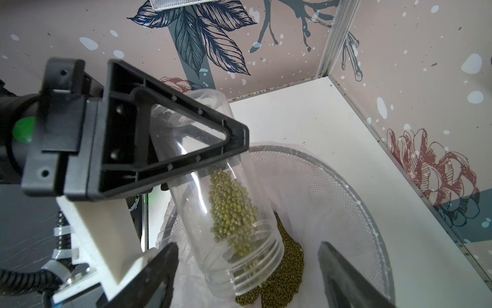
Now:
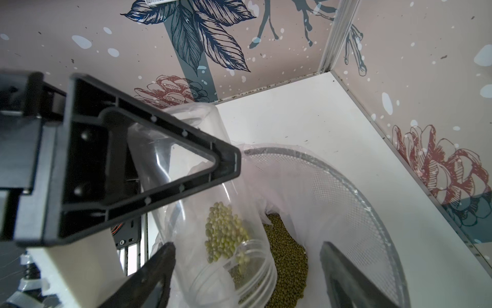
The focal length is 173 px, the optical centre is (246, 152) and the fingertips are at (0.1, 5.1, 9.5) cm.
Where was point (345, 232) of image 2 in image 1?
[338, 226]
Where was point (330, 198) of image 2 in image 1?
[324, 193]
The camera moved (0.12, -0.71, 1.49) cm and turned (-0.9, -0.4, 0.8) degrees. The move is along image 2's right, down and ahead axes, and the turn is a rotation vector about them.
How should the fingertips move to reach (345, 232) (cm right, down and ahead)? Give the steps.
Same point in image 1: (338, 226)
Lens distortion: small
Corrected for the turn = (338, 226) rotated by (0.9, 0.4, -0.8) degrees = (340, 222)
Parallax in y = 222 - 232 = -10 px
Pixels from centre = 222 - 152 = 70 px
Depth = (focal length × move down - pixels from centre × move ahead) / parallax = (173 × (-0.71) - 70 × 1.49) / (-10) = (-122.83 - 104.3) / (-10) = -227.13 / (-10) = 22.7 cm
Right of the camera ≈ 13.0 cm
Down from the camera ≈ 9.9 cm
From the fingertips = (right, down, depth) - fingertips = (13.0, 9.9, 22.7) - (0.1, 5.1, 9.5) = (12.9, 4.8, 13.2) cm
Would the fingertips close on that exact spot? no
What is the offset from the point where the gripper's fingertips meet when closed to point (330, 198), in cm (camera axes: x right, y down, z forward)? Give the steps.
Same point in image 1: (324, 193)
Lens distortion: small
Corrected for the turn = (324, 193) rotated by (0.9, 0.4, -0.8) degrees = (326, 189)
Parallax in y = 189 - 198 = -9 px, too small to triangulate
Estimated depth ≈ 22.5 cm
Right of the camera ≈ 10.9 cm
Down from the camera ≈ 5.6 cm
From the fingertips = (right, down, depth) - fingertips = (10.9, 5.6, 22.5) - (0.1, 5.1, 9.5) = (10.8, 0.5, 13.0) cm
Would the fingertips close on that exact spot? no
